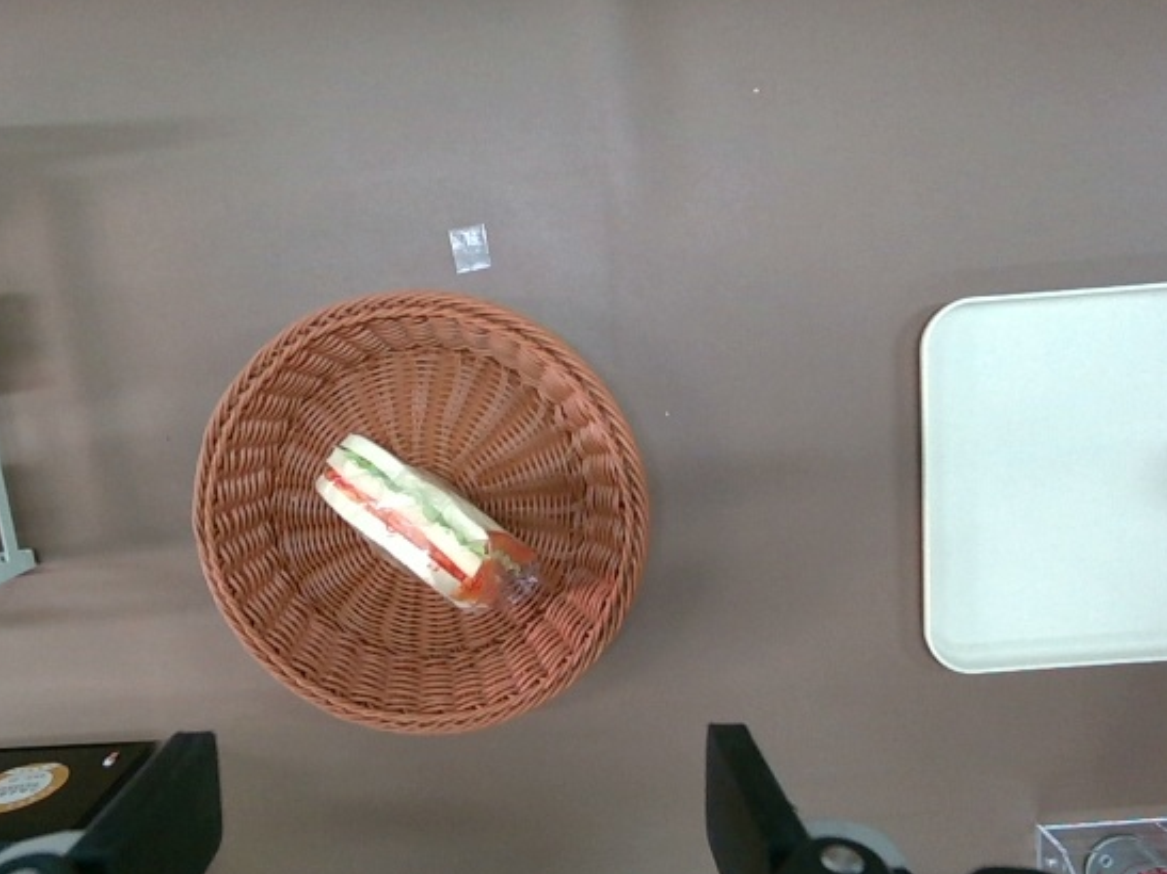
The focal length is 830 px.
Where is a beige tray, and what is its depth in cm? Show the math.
Location: (1067, 489)
Opposite edges: (1055, 292), (1061, 668)
Span in the image = sqrt((1061 - 1055)^2 + (668 - 292)^2) = 376 px
Physical span ≈ 26.4 cm
Distance from the camera = focal length * physical span / span in the image = 830 * 26.4 / 376 = 58.3 cm
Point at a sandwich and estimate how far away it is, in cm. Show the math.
Location: (423, 521)
Opposite edges: (401, 562), (454, 492)
Span in the image = sqrt((454 - 401)^2 + (562 - 492)^2) = 88 px
Physical span ≈ 5.1 cm
Distance from the camera = focal length * physical span / span in the image = 830 * 5.1 / 88 = 48.1 cm
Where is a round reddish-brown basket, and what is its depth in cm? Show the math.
Location: (267, 595)
Opposite edges: (193, 512), (647, 512)
Span in the image = 647 - 193 = 454 px
Physical span ≈ 29.3 cm
Distance from the camera = focal length * physical span / span in the image = 830 * 29.3 / 454 = 53.6 cm
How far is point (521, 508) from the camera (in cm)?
57.4
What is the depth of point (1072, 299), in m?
0.549
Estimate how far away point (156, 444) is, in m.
0.591
